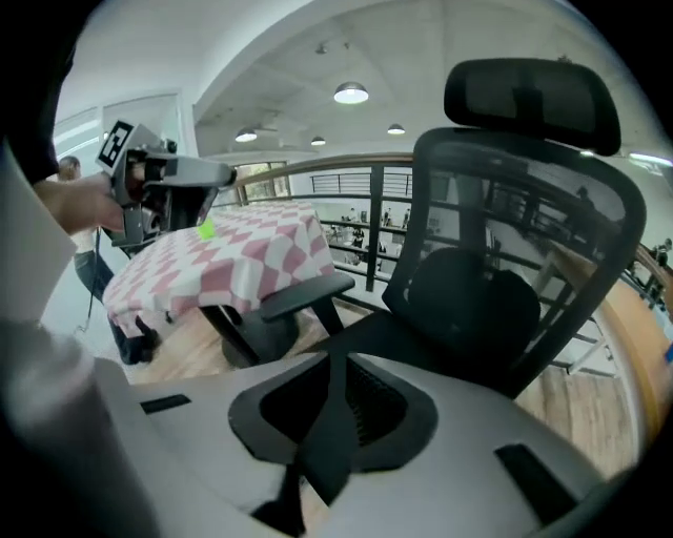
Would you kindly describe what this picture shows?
A wide-angle view from a gripper shows a black mesh chair, a table with a pink and white checked cloth, a hand holding a gripper-like device, and a railing in a bright room with hanging lamps.
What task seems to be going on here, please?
Possibly handling something with hand-held grippers.
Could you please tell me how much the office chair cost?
I'm sorry, but the price of the chair can't be told from a photo.
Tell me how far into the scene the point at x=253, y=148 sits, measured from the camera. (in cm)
395.1 cm
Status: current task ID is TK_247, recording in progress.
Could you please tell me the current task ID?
The current task ID is TK_247.
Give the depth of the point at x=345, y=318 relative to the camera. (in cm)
118.0 cm
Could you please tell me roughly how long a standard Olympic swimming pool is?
A standard Olympic swimming pool is 50 metres long.
